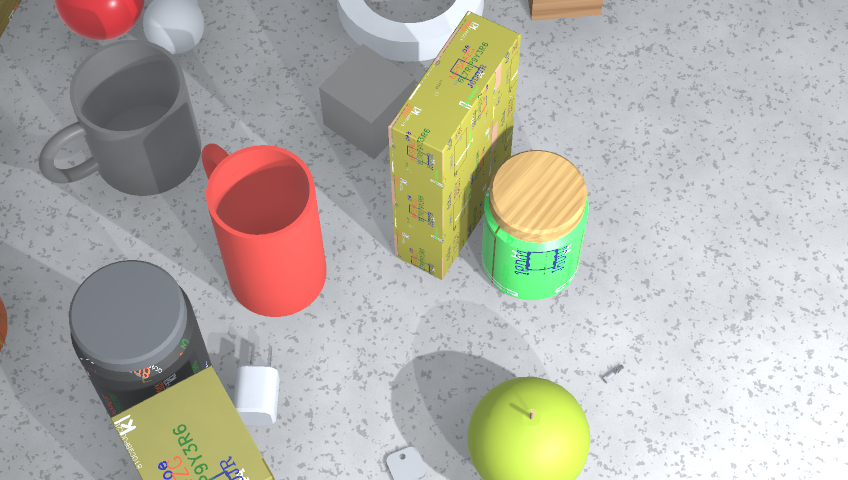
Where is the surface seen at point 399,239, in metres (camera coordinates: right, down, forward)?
(-0.016, 0.000, 0.973)

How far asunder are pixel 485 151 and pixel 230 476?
26.4 cm

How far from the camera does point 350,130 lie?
1027 mm

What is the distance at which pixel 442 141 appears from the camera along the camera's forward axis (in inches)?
33.43

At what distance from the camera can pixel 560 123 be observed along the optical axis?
1.049 metres

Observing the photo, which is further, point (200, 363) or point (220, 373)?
point (220, 373)

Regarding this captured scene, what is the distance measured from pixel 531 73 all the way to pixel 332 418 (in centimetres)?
29.9

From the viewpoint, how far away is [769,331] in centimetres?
97.1

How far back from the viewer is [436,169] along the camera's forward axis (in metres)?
0.867

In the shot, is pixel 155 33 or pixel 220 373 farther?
pixel 155 33

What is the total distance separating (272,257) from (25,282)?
0.197m

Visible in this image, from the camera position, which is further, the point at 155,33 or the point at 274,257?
the point at 155,33

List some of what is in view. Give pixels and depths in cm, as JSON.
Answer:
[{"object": "jar", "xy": [134, 333], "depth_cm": 84.1}, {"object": "box", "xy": [452, 142], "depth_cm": 85.5}]

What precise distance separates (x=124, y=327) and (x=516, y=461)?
240 millimetres

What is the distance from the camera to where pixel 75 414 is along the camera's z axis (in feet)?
3.110

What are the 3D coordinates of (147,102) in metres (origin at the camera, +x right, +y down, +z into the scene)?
(-0.197, -0.098, 1.051)

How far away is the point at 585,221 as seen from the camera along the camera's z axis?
92.5 cm

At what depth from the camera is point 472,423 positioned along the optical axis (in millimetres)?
891
